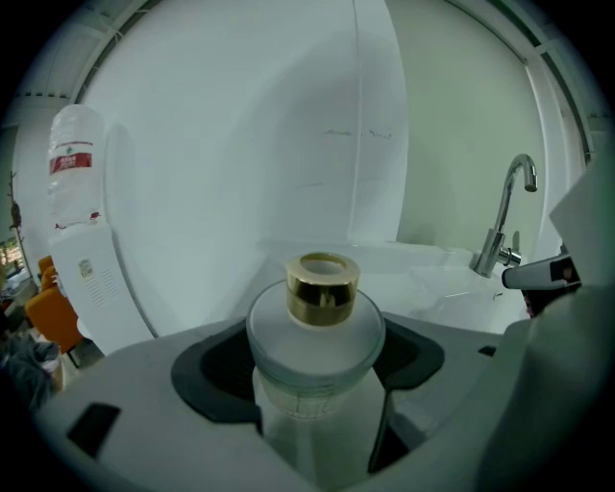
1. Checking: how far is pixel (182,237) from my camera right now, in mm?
299 millimeters.
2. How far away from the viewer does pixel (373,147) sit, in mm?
211 millimeters.
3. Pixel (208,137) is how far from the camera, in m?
0.225 meters.
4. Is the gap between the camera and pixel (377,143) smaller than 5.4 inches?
Nope.
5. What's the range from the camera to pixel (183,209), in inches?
10.9 inches.
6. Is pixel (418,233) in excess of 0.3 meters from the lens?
Yep.
